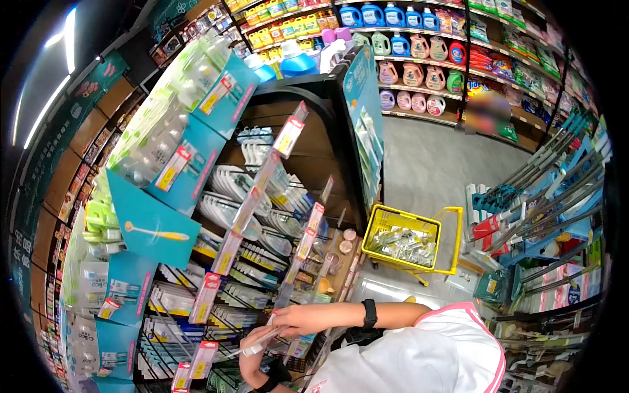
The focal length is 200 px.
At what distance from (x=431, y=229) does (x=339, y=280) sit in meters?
0.644

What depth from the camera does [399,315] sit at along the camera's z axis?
1.096 feet

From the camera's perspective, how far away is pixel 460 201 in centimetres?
165.7

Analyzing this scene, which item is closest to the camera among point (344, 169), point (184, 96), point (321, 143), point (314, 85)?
point (184, 96)

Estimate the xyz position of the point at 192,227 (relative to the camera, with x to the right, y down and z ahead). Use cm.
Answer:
(-23.5, 4.0, 35.8)

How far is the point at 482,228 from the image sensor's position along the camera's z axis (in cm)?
113.7

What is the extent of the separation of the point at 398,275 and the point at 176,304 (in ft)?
4.823

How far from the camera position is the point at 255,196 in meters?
0.396

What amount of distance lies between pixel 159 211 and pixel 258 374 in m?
0.410

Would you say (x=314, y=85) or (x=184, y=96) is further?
(x=314, y=85)

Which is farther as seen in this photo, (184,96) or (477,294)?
(477,294)

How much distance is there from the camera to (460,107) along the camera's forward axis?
67.01 inches

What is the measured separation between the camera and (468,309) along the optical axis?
250mm

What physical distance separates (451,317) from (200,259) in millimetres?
631

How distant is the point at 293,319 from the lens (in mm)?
347

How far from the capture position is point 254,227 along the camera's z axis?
619 millimetres

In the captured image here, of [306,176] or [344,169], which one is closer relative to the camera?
[344,169]

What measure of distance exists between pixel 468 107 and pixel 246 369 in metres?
2.878

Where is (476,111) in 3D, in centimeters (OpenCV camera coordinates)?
(203.2, -118.1, 160.9)

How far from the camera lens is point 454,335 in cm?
17.9

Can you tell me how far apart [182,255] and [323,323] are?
314 mm

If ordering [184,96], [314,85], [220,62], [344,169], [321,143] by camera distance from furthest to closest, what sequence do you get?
[321,143] > [344,169] > [314,85] > [220,62] > [184,96]

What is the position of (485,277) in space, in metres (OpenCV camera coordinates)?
(1.473, 0.581, 1.130)
